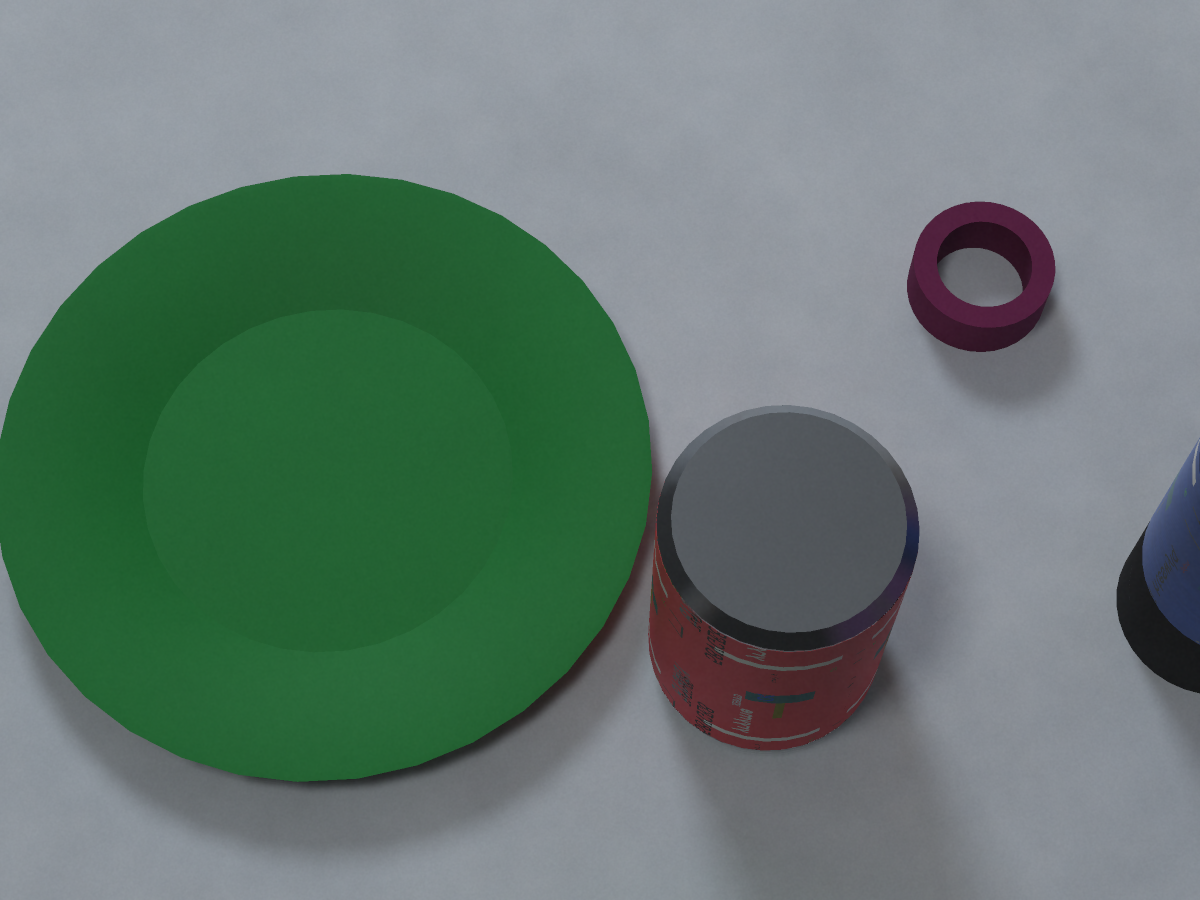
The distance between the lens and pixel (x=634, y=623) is 77.0 centimetres.
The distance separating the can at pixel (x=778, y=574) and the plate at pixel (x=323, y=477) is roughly 19.0 centimetres.
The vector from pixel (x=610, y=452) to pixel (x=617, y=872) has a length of 13.6 centimetres.
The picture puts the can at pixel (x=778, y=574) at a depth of 66.0 centimetres.
